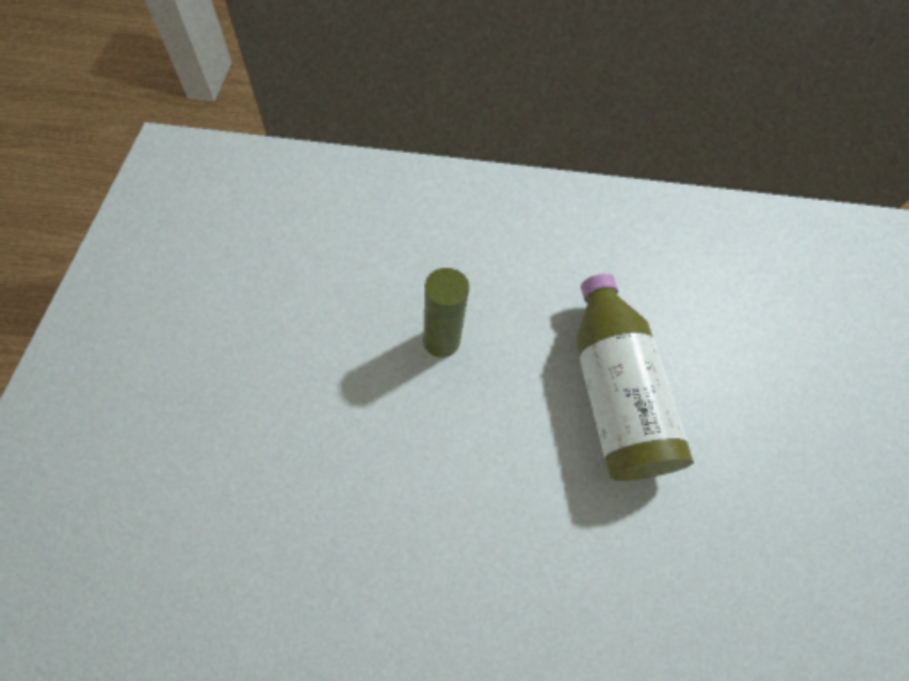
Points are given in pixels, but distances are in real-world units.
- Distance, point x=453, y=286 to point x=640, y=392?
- About 15.7 centimetres
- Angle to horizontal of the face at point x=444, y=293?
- About 1°
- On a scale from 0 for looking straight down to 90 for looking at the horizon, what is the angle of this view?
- About 28°
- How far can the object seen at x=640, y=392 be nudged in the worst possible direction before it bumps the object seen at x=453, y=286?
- About 9.5 centimetres
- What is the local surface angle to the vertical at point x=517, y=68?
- About 0°
